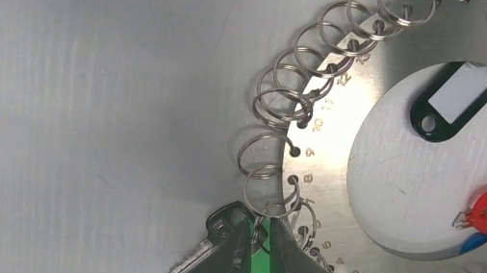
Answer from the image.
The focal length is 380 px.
- Sighting down the gripper, is the red-tagged key at column 483, row 217 within 0.044 m of that line? Write 1 for yes and 0 for no.
= 0
